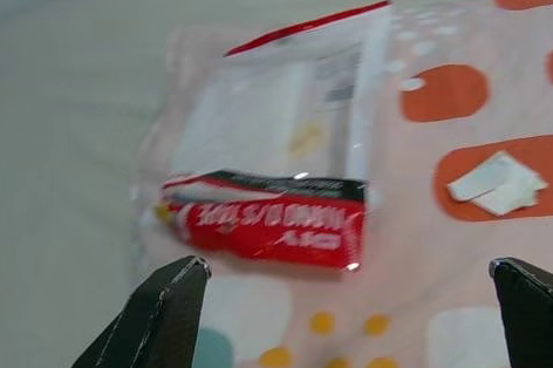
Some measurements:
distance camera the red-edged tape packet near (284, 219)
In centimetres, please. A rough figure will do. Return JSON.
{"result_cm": 24}
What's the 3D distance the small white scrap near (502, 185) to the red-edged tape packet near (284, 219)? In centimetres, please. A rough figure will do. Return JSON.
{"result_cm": 11}
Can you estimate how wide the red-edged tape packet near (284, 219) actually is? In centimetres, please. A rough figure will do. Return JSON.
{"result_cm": 4}
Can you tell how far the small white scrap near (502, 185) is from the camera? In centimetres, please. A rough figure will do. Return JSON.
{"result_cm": 24}
